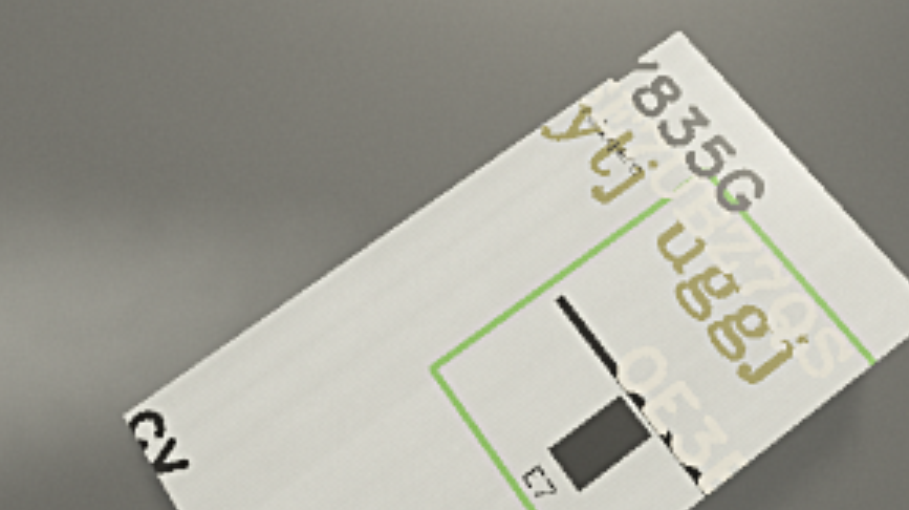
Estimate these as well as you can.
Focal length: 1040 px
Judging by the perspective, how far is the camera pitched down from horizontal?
around 86°
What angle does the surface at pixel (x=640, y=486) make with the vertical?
around 70°
